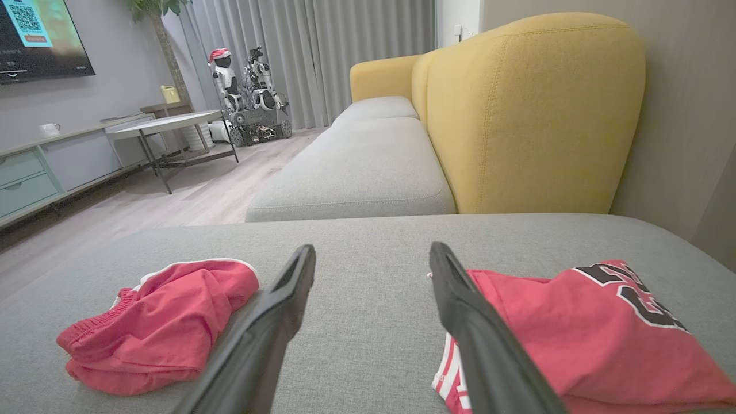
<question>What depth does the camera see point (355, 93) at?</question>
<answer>282.9 centimeters</answer>
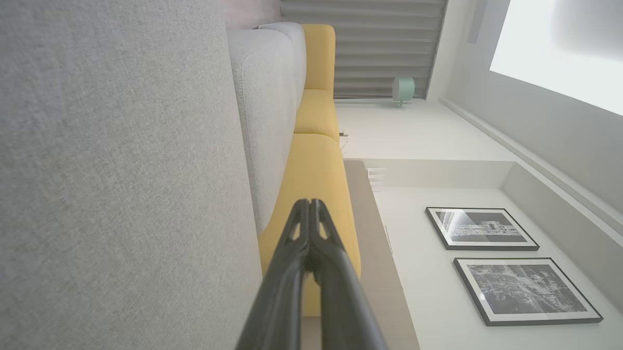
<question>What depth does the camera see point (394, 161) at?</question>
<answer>212.0 centimeters</answer>
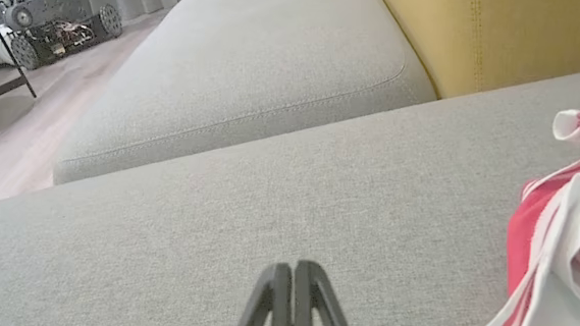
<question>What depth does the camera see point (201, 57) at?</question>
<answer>82.6 centimeters</answer>
